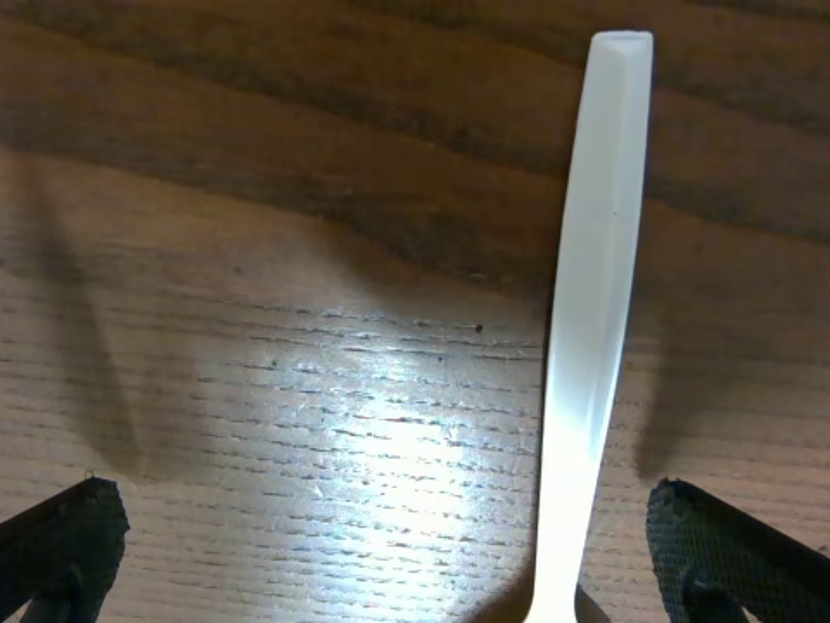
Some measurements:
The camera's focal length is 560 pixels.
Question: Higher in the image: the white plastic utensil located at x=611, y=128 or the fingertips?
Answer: the white plastic utensil located at x=611, y=128

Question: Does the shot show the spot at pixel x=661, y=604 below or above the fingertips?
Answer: below

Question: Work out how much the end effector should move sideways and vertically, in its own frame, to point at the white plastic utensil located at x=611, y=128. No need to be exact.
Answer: right by 3 cm and up by 6 cm

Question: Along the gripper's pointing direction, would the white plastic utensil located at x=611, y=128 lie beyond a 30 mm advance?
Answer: no

